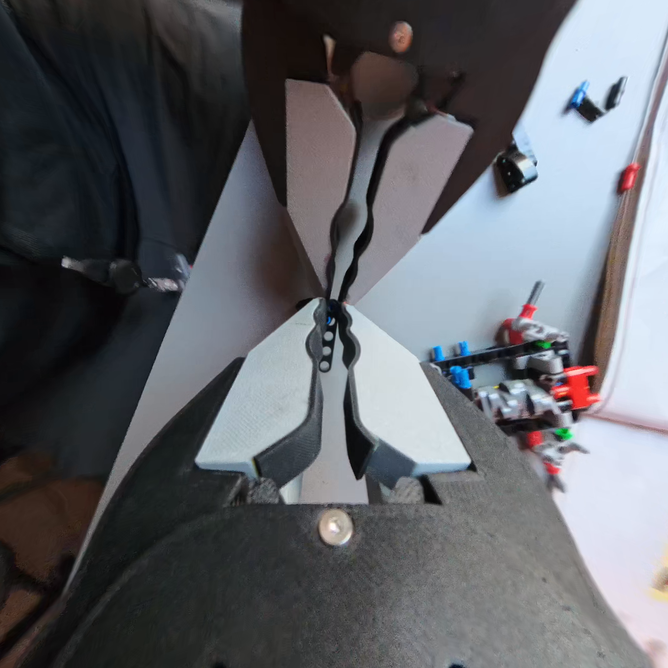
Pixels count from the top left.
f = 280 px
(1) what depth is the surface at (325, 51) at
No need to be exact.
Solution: 3in.
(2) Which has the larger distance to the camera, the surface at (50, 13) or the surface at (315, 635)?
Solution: The surface at (50, 13).
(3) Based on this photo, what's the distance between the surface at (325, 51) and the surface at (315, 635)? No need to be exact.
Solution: It comes to 5in.
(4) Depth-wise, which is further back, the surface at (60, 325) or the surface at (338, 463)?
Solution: It would be the surface at (60, 325).
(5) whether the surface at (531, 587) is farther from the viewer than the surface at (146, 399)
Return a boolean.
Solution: false
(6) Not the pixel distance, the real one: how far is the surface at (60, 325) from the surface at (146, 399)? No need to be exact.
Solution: 5in or so.
